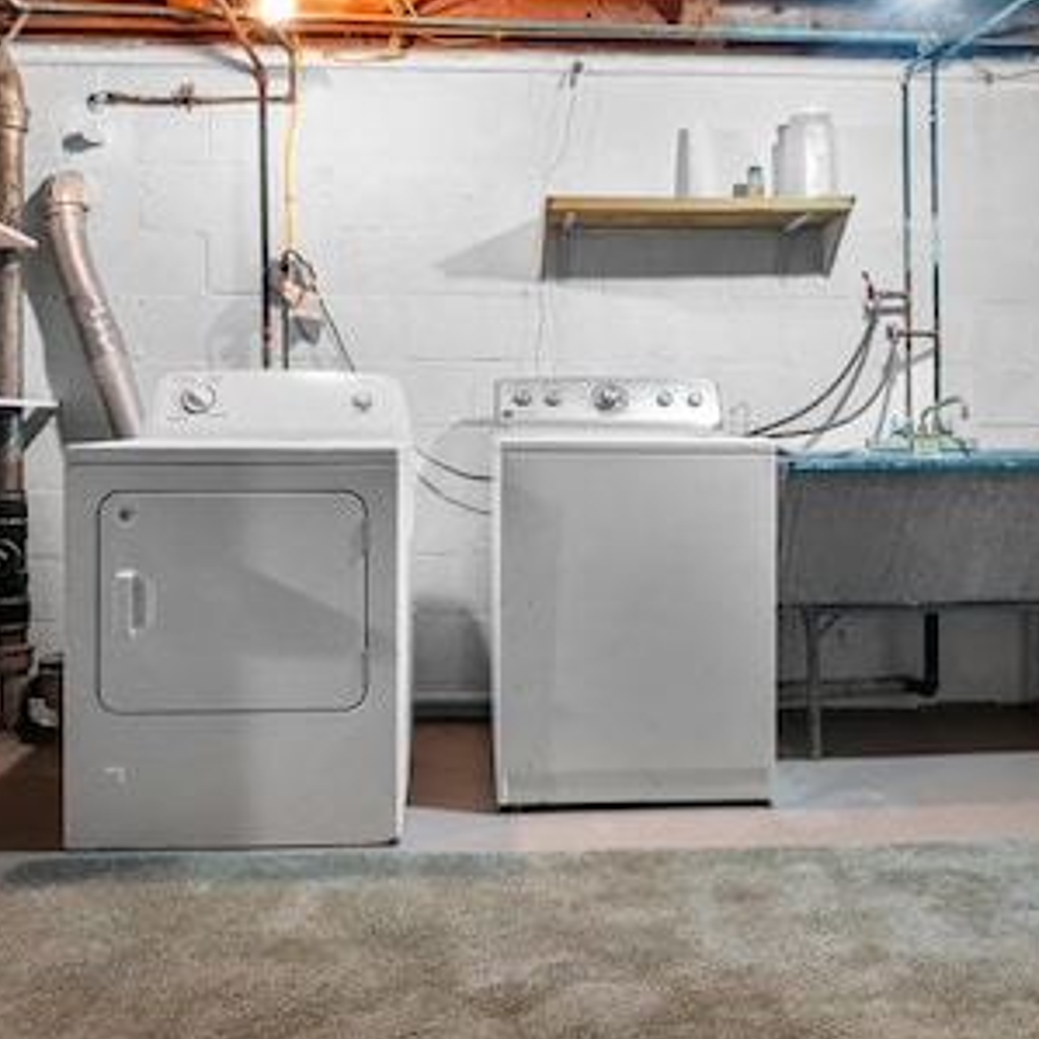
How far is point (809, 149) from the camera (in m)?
3.47
